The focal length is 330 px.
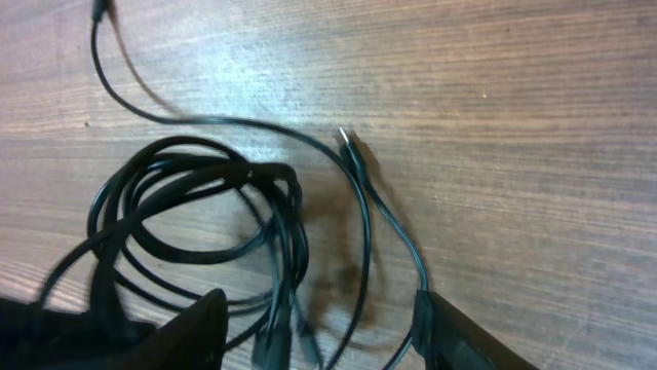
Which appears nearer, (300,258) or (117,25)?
(300,258)

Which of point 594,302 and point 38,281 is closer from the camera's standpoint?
point 594,302

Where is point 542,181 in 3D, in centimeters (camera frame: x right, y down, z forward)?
(9.0, -0.1, 13.7)

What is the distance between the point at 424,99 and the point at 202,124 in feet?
0.446

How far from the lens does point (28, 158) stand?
0.298 m

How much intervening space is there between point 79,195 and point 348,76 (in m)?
0.244

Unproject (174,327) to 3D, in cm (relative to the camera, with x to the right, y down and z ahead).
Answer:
(-3.2, 3.0, 6.9)

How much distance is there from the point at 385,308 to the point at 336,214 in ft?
0.178

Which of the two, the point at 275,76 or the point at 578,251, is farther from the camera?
the point at 275,76

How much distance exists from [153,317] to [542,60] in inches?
11.12

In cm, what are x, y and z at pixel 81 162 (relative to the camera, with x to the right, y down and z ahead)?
(-19.7, -1.7, 26.6)

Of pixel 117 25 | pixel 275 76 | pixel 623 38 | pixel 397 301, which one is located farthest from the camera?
pixel 117 25

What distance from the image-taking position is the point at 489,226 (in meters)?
0.147

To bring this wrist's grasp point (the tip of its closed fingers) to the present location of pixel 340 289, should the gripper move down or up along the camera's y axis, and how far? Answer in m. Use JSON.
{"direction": "down", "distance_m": 0.022}

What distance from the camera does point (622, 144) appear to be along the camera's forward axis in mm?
126

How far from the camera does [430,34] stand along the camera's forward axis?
15.2cm

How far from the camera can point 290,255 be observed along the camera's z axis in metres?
0.158

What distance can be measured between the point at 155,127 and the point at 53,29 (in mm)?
143

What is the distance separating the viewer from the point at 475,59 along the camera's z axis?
14.5 centimetres

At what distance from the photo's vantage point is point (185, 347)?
6.6 cm

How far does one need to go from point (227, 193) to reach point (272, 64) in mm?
82

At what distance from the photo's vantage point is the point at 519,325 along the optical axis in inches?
5.67

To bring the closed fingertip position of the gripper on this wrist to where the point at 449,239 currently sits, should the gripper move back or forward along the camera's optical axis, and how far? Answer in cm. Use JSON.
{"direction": "forward", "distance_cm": 5.9}

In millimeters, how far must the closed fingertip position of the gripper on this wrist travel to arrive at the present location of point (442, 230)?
83

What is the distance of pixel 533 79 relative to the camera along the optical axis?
0.448 feet

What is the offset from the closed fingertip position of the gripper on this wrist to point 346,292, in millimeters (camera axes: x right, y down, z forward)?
(12, 23, 83)

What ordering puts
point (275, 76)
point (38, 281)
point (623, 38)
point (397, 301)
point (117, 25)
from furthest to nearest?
point (38, 281)
point (117, 25)
point (275, 76)
point (397, 301)
point (623, 38)
